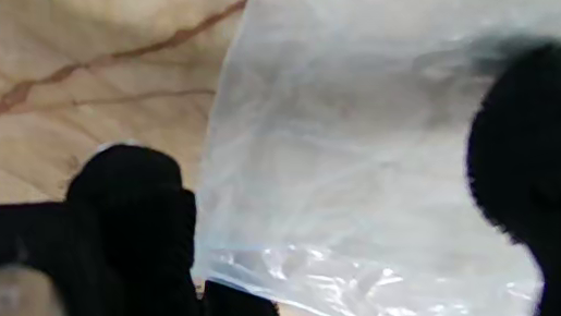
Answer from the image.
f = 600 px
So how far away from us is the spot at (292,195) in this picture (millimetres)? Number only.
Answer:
139
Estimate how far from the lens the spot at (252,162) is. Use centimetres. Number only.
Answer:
12.8
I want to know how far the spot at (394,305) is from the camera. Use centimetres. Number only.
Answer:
17.9
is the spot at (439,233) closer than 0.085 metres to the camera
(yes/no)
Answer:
No.
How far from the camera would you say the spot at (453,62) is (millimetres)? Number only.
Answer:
105
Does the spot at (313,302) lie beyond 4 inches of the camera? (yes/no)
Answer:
Yes.
